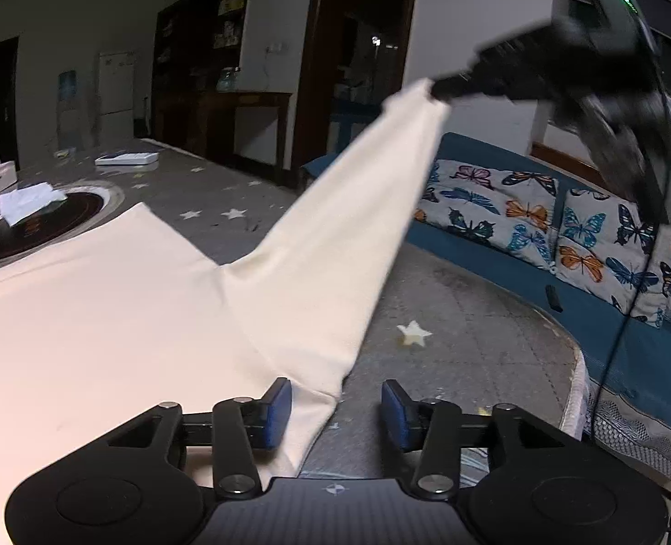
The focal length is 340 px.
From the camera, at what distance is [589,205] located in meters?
1.115

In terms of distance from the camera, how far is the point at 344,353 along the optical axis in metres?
0.196

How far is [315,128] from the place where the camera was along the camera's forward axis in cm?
248.6

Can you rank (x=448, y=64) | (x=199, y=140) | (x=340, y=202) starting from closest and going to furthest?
(x=340, y=202), (x=448, y=64), (x=199, y=140)

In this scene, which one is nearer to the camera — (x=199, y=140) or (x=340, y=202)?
(x=340, y=202)

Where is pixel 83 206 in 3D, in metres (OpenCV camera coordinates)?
(-0.359, -0.103, 0.382)

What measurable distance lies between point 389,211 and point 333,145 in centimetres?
293.9

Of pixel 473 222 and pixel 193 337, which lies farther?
pixel 473 222

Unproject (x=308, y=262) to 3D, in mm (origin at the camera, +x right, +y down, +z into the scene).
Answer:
(-19, -7, 238)

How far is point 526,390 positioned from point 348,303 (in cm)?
13.4

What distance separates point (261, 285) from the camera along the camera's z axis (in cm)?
23.1

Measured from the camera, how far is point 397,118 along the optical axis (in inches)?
10.46

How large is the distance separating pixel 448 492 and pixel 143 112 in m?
5.091

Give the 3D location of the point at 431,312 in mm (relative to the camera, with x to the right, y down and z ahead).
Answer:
(73, 30, 252)

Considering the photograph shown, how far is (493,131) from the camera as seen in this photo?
1.504 metres

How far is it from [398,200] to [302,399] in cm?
15.8

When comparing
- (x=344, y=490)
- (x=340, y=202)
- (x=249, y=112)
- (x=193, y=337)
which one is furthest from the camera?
(x=249, y=112)

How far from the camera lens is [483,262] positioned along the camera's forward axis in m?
1.105

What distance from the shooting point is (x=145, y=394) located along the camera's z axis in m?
0.147

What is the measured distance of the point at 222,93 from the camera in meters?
1.924

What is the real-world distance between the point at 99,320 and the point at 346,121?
3.136m

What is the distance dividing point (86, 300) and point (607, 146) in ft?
1.202

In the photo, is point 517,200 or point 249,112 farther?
point 249,112
